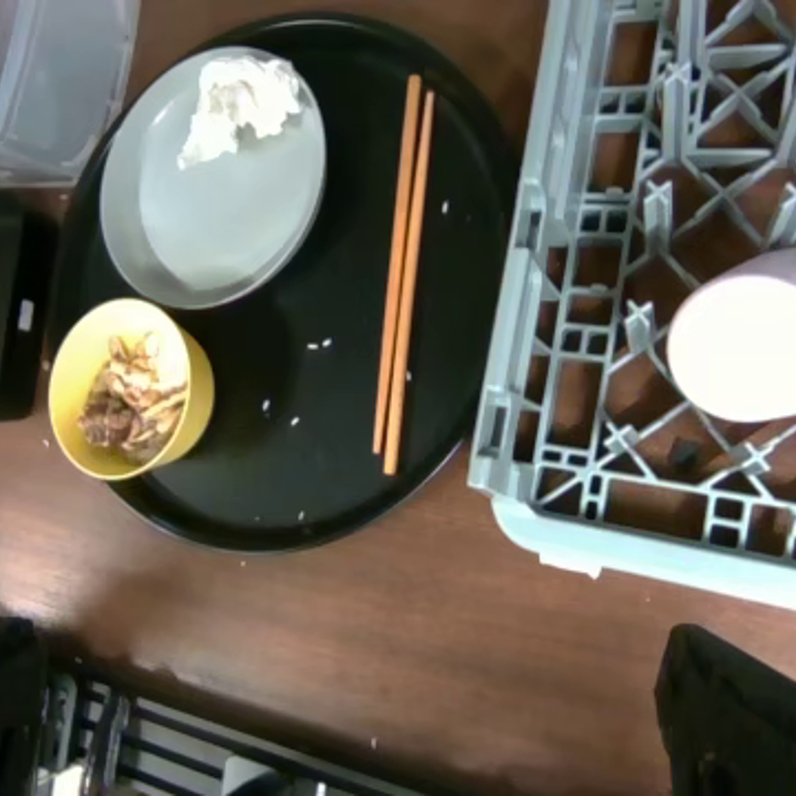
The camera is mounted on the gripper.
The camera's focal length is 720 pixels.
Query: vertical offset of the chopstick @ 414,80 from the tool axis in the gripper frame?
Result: up 6.5 cm
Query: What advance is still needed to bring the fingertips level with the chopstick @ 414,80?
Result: 43.2 cm
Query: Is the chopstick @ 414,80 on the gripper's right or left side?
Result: right
